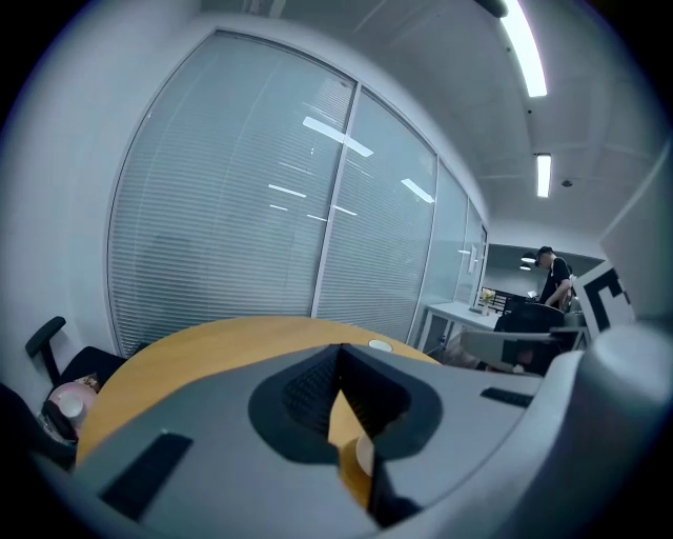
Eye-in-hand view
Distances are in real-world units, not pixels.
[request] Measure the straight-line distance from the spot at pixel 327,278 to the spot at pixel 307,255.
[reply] 6.8 in
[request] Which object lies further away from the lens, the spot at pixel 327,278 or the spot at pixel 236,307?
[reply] the spot at pixel 327,278
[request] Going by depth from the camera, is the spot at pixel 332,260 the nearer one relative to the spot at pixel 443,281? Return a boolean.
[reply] true
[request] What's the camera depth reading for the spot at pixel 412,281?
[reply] 51.6 in
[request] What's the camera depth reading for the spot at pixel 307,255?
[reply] 31.6 in
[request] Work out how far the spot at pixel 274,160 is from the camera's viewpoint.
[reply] 24.8 in
